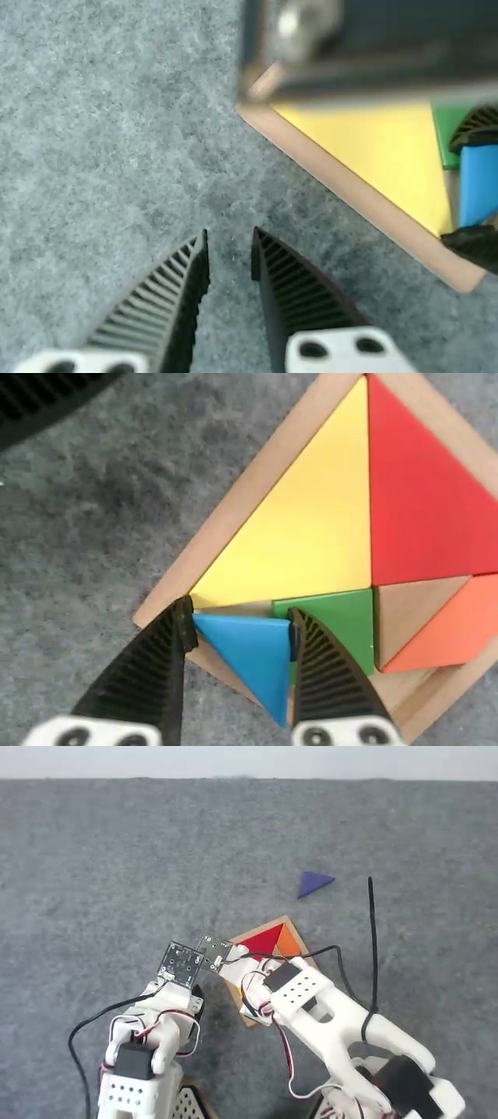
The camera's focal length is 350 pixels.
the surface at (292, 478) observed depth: 116 millimeters
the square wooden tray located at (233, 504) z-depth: 117 millimeters
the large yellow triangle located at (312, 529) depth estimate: 121 millimeters
